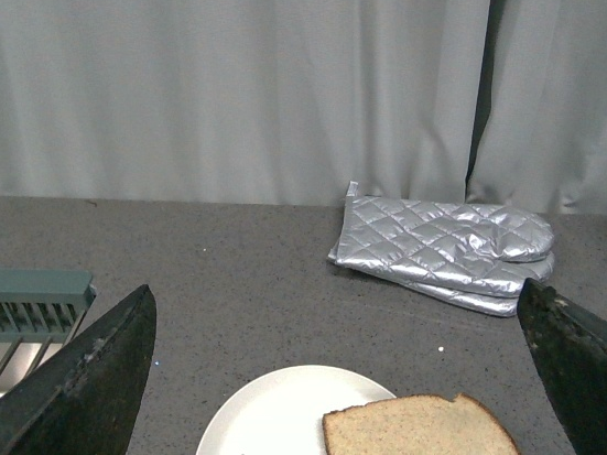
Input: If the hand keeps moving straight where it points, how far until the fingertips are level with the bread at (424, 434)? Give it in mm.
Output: 121 mm
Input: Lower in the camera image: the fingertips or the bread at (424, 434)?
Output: the bread at (424, 434)
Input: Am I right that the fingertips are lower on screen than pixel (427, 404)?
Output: no
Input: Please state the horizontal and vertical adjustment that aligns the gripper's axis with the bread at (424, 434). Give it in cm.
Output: right: 9.0 cm, down: 23.9 cm
